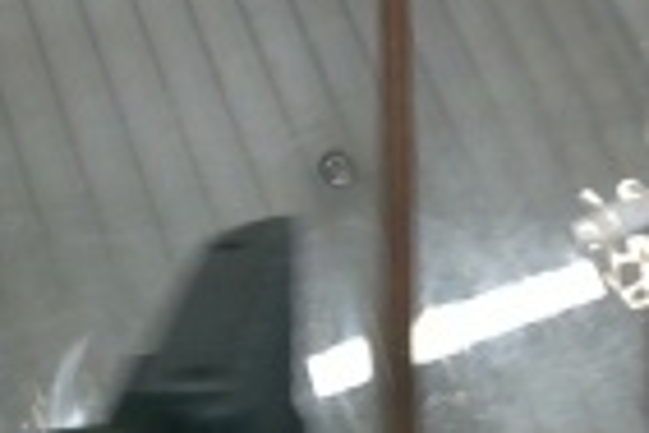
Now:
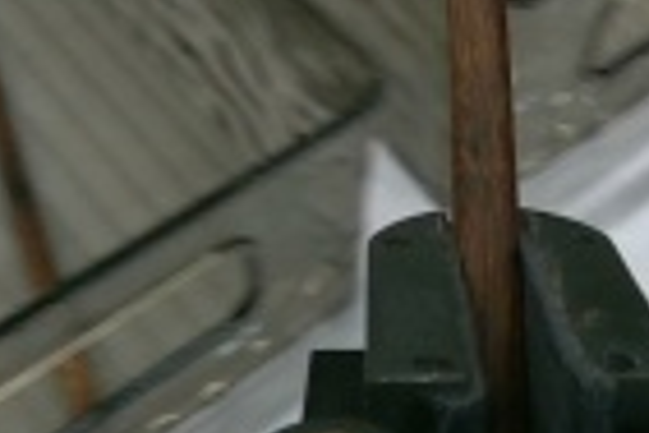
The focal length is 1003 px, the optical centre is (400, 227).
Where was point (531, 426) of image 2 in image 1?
on the gripper
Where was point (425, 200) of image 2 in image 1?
out of view
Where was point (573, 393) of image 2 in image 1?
on the gripper
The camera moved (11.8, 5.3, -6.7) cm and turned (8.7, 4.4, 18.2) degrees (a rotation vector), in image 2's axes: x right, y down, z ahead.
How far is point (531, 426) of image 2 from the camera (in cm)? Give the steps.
Match in image 1: it moves with the camera, so can't triangulate
Estimated depth ≈ 9.0 cm
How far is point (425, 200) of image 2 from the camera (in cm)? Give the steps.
Match in image 1: out of view, so can't triangulate
Estimated depth ≈ 26.0 cm
